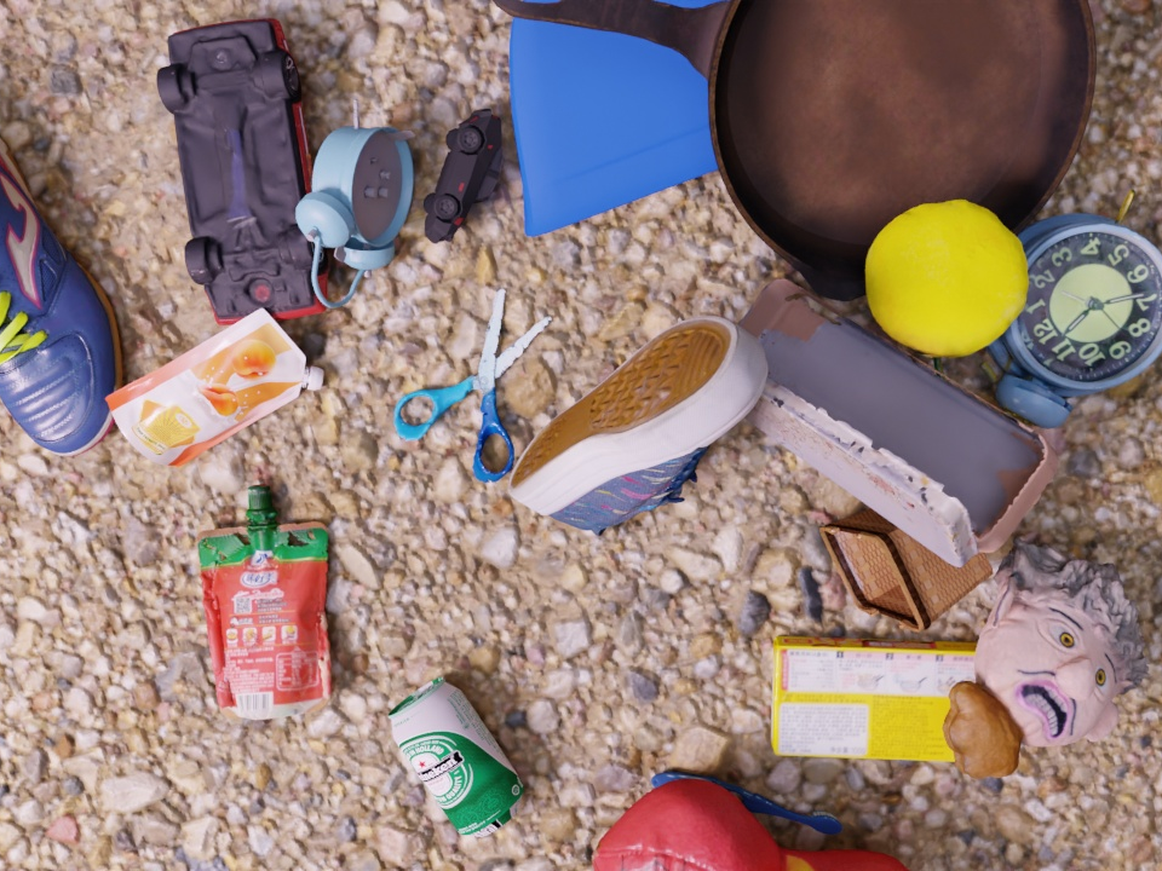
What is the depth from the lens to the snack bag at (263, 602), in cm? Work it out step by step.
Edges: (263, 485), (264, 719)
True size parallel to the image plane: about 15.7 cm
Size in pixels = sqrt((264 - 263)^2 + (719 - 485)^2) = 234 px
Focal length: about 1110 px
Distance from the camera = focal length * true size / size in pixels = 1110 * 15.7 / 234 = 74.5 cm
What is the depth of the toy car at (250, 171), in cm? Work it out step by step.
Edges: (231, 21), (277, 318)
True size parallel to the image plane: about 19.2 cm
Size in pixels = sqrt((277 - 231)^2 + (318 - 21)^2) = 301 px
Distance from the camera = focal length * true size / size in pixels = 1110 * 19.2 / 301 = 70.8 cm
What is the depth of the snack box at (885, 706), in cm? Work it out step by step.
Edges: (773, 671), (975, 678)
True size parallel to the image plane: about 13.4 cm
Size in pixels = sqrt((975 - 773)^2 + (678 - 671)^2) = 202 px
Distance from the camera = focal length * true size / size in pixels = 1110 * 13.4 / 202 = 73.6 cm
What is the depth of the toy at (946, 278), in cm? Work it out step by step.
Edges: (865, 278), (1028, 278)
True size parallel to the image plane: about 9.6 cm
Size in pixels = 1028 - 865 = 163 px
Distance from the camera = focal length * true size / size in pixels = 1110 * 9.6 / 163 = 65.4 cm
